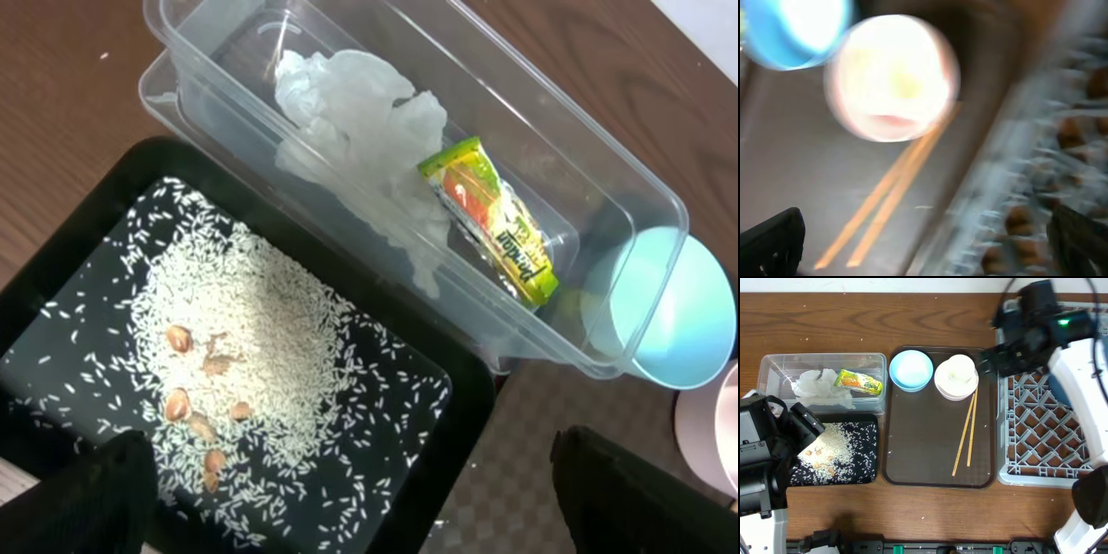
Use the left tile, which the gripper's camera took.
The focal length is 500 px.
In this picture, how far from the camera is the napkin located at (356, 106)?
33.6 cm, roughly.
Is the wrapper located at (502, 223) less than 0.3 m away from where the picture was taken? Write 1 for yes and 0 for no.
0
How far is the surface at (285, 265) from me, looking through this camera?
I'd say 33.2 cm.
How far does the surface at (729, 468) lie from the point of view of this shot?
I'd say 38.6 cm.
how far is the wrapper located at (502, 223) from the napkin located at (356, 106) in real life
Straight line: 13.4 cm.
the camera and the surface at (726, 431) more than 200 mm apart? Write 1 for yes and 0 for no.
1
